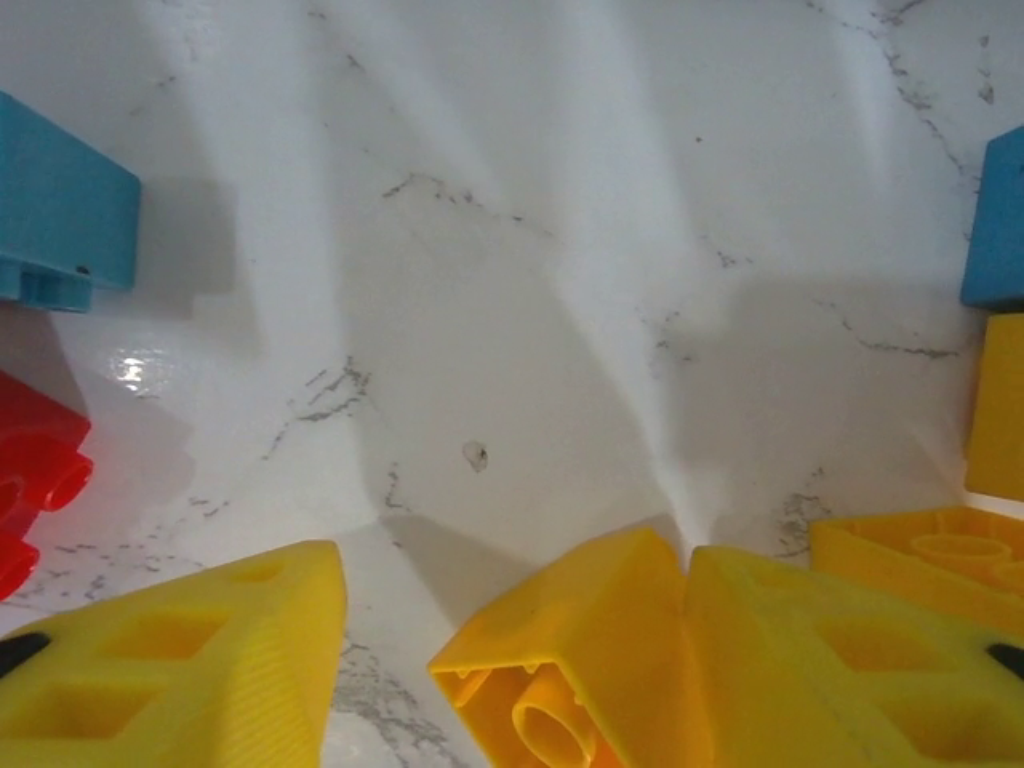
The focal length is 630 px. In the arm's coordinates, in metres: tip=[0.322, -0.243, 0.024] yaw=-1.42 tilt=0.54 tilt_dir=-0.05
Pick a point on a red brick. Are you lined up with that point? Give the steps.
Red brick: at (32, 482)
Spot straight below the gripper: (516, 576)
Gap right in the picture ≈ -0.070 m
Gap up in the picture ≈ 0.015 m
Picture right, in the arm's axes = (cos(yaw), sin(yaw)) = (cos(-1.42), sin(-1.42)) = (0.150, -0.989)
Picture up, in the arm's axes = (-sin(yaw), cos(yaw)) = (0.989, 0.150)
Move = gap right * picture right + gap up * picture up = -0.070 * (0.150, -0.989) + 0.015 * (0.989, 0.150) = (0.004, 0.071) m
Target = tip + move = (0.322, -0.243) + (0.004, 0.071) = (0.326, -0.172) m
Length of the move = sqrt(0.004^2 + 0.071^2) = 0.071 m
Lined up (within 0.02 m)? 0.071 >= 0.02, so no
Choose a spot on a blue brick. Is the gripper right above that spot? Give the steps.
Blue brick: at (56, 216)
Spot straight below the gripper: (516, 576)
Gap right in the picture ≈ -0.063 m
Gap up in the picture ≈ 0.051 m
Picture right, in the arm's axes = (cos(yaw), sin(yaw)) = (cos(-1.42), sin(-1.42)) = (0.150, -0.989)
Picture up, in the arm's axes = (-sin(yaw), cos(yaw)) = (0.989, 0.150)
Move = gap right * picture right + gap up * picture up = -0.063 * (0.150, -0.989) + 0.051 * (0.989, 0.150) = (0.041, 0.070) m
Target = tip + move = (0.322, -0.243) + (0.041, 0.070) = (0.363, -0.173) m
Length of the move = sqrt(0.041^2 + 0.070^2) = 0.081 m
Lined up (within 0.02 m)? 0.081 >= 0.02, so no
